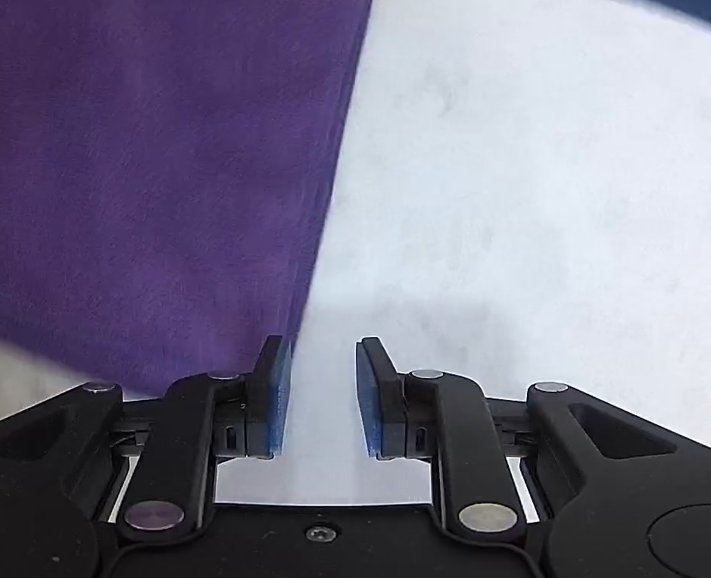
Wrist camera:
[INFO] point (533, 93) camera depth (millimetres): 238
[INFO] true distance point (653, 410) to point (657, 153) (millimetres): 118
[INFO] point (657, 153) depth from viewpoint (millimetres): 233
